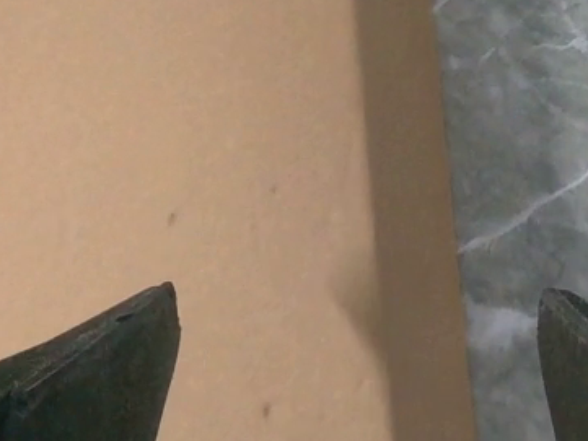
> What's the distance to point (509, 375) from the camera position? (Unit: inches) Answer in a sentence.
The photo places point (509, 375) at a depth of 8.5 inches.
> What's the distance to point (453, 183) from the camera position? (Unit: inches) Answer in a sentence.
The photo places point (453, 183) at a depth of 8.9 inches.
> What's the distance to point (25, 65) from the camera position? (Unit: inches) Answer in a sentence.
The photo places point (25, 65) at a depth of 9.5 inches.
> What's the distance to point (175, 267) from the camera position? (Unit: inches) Answer in a sentence.
The photo places point (175, 267) at a depth of 8.1 inches.
